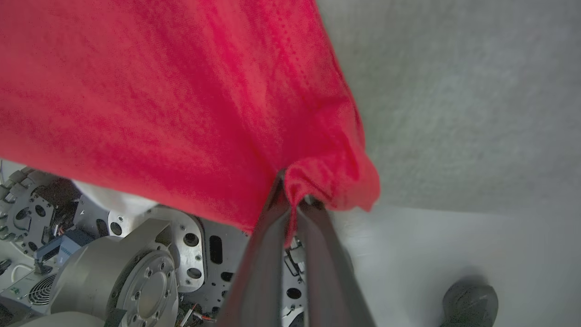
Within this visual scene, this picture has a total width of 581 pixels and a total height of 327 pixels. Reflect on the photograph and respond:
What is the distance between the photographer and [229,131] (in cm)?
11.3

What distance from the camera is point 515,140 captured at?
3.51 inches

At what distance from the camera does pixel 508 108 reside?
85mm

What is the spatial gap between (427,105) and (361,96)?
0.03m

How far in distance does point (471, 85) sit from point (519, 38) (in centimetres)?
2.1

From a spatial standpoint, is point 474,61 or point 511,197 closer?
point 474,61

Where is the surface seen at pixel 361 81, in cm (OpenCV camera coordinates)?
(2.8, -3.2, 8.7)

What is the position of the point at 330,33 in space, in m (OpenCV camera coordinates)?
(0.015, -0.048, 0.082)

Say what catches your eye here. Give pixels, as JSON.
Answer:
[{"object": "pale floor", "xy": [456, 256]}]

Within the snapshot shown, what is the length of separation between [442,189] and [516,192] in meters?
0.03

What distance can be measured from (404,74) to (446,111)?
2.3 cm

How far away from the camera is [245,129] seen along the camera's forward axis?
0.360ft

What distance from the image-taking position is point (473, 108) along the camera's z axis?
3.40 inches

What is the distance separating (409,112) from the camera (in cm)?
9.0

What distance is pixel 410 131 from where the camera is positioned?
93 millimetres

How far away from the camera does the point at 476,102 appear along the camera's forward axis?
0.280ft
